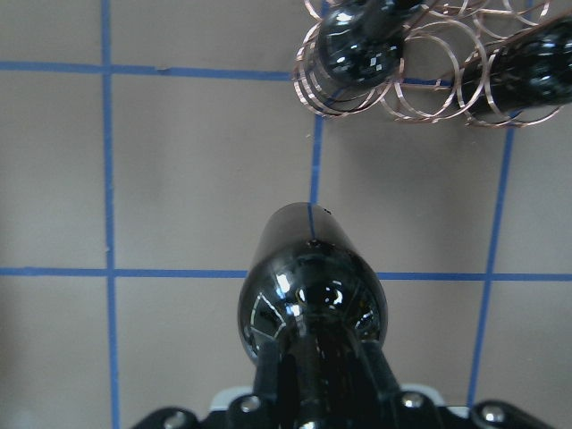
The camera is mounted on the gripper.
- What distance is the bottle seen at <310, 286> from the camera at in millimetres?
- 173mm
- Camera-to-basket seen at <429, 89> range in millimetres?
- 491mm
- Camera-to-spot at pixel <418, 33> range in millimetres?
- 475mm
